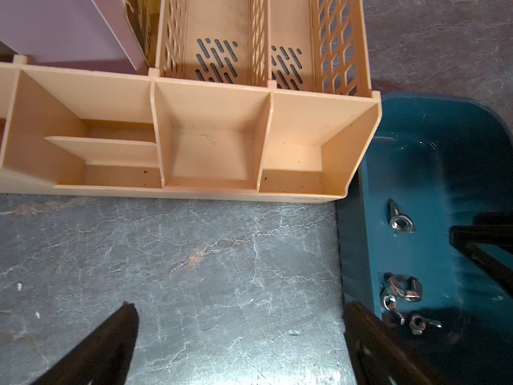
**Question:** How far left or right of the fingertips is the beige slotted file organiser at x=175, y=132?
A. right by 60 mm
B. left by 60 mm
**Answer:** B

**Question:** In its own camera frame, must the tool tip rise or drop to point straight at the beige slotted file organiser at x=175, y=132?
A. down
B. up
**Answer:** B

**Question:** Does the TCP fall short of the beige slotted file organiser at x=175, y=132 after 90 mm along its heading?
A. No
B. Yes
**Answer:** B

